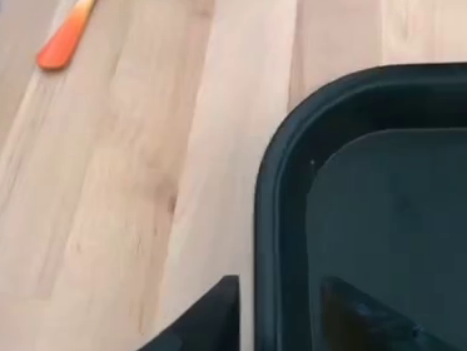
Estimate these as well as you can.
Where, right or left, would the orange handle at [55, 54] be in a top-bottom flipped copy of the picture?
left
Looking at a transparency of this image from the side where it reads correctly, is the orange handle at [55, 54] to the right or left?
left
